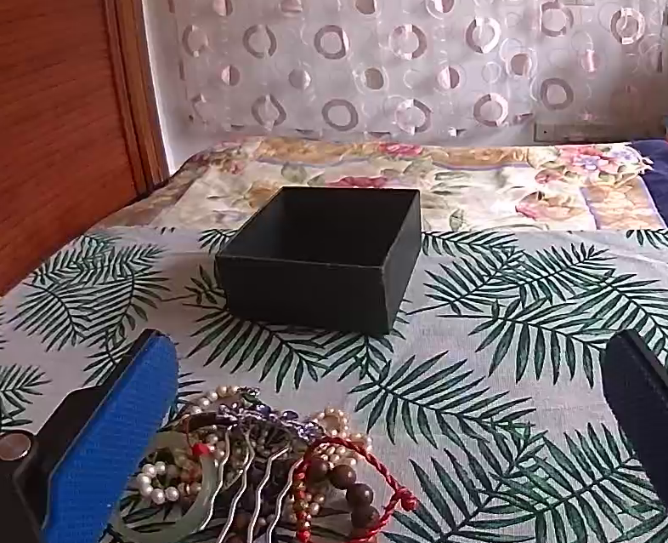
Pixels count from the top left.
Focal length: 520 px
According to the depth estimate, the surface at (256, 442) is 10.8 inches from the camera.
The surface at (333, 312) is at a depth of 14.4 inches.
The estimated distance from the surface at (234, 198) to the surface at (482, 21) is 51.1 inches.
